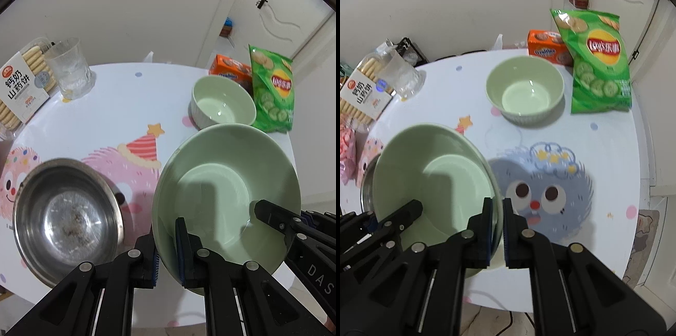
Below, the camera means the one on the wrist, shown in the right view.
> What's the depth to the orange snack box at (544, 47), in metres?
0.229 metres
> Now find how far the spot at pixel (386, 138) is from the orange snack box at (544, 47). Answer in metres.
0.409 metres
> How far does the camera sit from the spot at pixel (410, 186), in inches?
5.3 inches
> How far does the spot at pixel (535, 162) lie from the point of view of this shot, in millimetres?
248 millimetres
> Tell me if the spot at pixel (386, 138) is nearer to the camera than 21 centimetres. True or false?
false
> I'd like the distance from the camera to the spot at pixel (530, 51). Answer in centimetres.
24.8 centimetres
